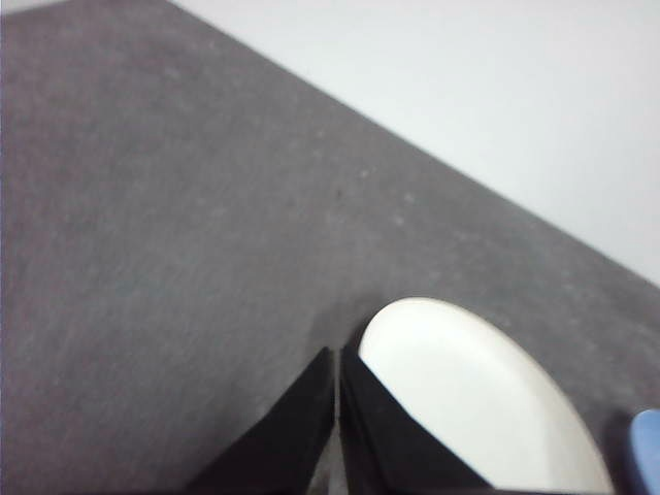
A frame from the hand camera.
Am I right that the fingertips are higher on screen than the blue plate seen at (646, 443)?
yes
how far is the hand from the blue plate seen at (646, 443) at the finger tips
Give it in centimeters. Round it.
42
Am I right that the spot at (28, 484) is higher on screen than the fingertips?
no
